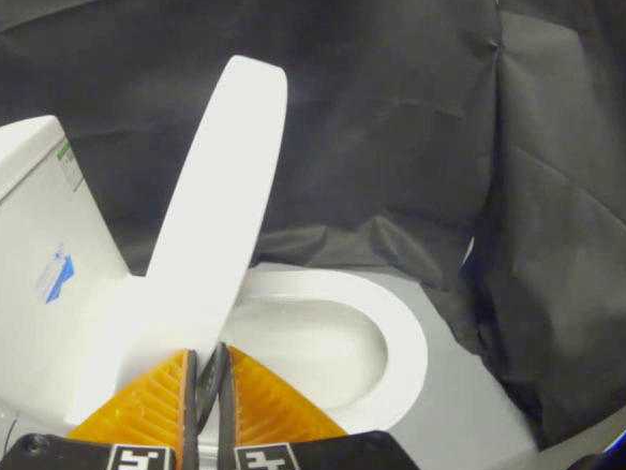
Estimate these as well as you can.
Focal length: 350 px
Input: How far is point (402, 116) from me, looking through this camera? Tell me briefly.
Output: Point (402, 116) appears at a camera distance of 90.9 centimeters.
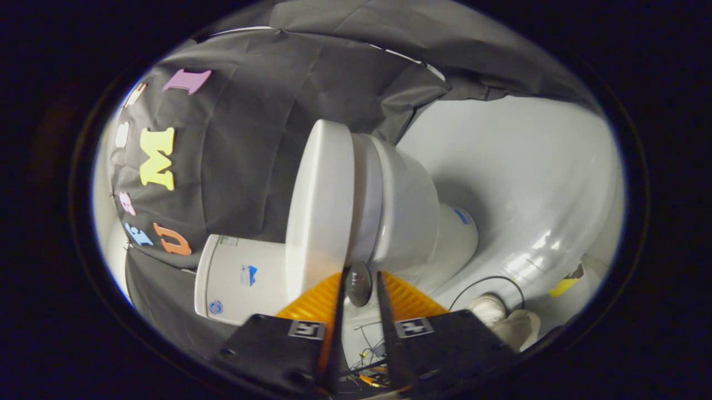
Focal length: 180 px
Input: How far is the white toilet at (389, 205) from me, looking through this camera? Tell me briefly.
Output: The white toilet at (389, 205) appears at a camera distance of 16.5 centimeters.
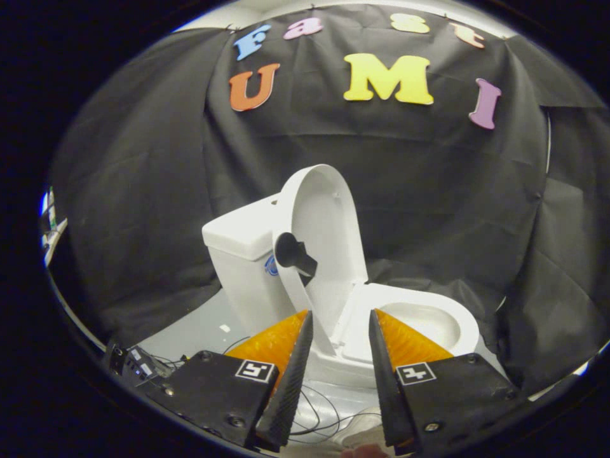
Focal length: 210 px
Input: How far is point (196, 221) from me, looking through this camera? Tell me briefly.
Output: Point (196, 221) appears at a camera distance of 118.7 centimeters.
